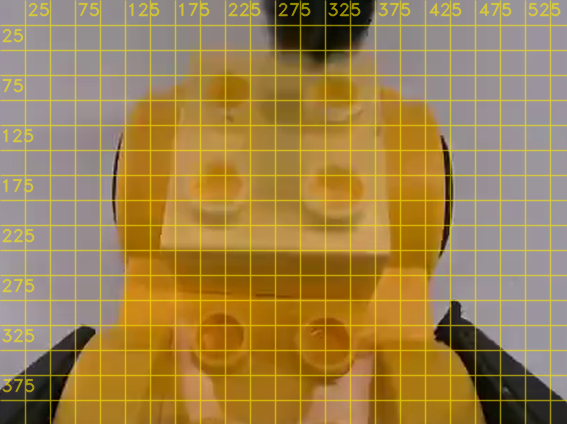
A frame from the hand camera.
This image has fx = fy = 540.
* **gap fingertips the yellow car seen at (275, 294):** 1.7 centimeters
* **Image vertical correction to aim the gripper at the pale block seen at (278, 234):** up
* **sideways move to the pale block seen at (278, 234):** 0.1 centimeters to the right
